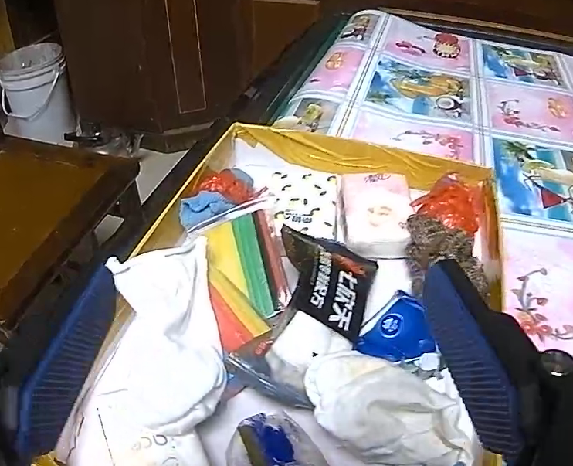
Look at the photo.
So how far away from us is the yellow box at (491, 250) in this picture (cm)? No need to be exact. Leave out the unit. 31
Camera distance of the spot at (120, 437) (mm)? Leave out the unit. 225
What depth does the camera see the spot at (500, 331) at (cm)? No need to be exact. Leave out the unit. 9
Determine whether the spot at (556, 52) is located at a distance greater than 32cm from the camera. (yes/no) yes
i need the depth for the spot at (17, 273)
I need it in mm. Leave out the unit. 671
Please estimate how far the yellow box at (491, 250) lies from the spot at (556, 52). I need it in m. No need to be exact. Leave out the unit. 0.55
